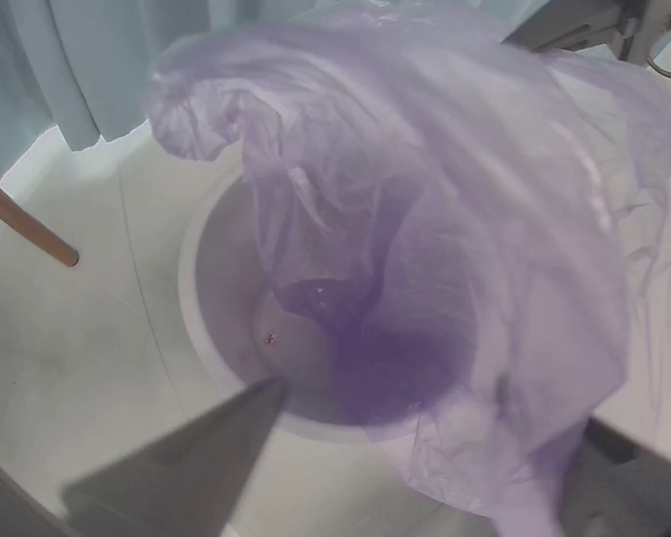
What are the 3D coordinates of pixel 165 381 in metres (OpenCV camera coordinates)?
(-0.223, 0.150, 0.362)

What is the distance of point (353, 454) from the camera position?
36.7 centimetres

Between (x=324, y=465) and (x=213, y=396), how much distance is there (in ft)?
0.54

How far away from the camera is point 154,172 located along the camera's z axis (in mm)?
466

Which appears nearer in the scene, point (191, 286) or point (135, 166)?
point (191, 286)

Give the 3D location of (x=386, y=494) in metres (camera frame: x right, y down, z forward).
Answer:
(0.056, 0.306, 0.351)

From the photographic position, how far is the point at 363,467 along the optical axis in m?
0.36

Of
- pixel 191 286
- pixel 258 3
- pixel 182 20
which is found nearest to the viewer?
pixel 191 286

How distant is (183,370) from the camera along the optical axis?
1.220 ft

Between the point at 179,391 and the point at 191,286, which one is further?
the point at 179,391

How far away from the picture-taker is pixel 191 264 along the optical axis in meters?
0.18

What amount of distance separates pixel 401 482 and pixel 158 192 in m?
0.56

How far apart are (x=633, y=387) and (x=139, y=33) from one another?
46.26 inches

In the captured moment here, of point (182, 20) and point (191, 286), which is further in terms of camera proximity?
point (182, 20)

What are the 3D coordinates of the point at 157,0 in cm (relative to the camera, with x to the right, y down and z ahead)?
(-28.3, -37.3, 30.0)

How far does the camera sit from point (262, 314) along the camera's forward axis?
15.46 inches

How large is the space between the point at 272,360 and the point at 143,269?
0.23 metres

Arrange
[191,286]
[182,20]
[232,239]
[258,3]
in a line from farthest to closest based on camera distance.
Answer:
[258,3]
[182,20]
[232,239]
[191,286]

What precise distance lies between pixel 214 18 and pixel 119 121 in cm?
24.3

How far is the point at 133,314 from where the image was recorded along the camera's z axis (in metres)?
0.38

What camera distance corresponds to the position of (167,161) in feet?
1.56

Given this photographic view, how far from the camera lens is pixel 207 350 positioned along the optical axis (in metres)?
0.17
